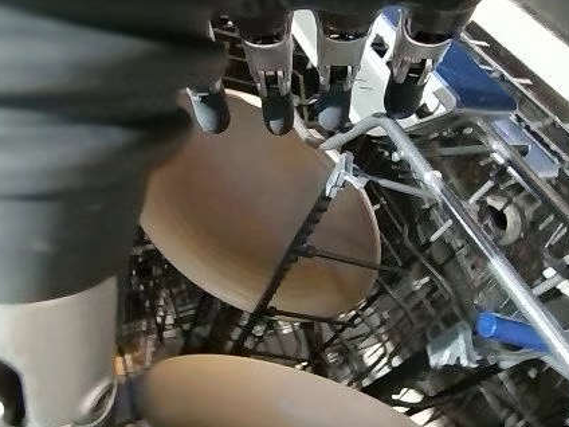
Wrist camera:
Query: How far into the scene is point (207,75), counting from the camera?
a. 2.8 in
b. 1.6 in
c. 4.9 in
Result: a
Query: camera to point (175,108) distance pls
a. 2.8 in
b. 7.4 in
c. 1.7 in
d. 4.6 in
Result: a
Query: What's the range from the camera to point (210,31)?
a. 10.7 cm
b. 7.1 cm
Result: b
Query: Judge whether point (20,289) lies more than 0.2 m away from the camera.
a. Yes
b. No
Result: b
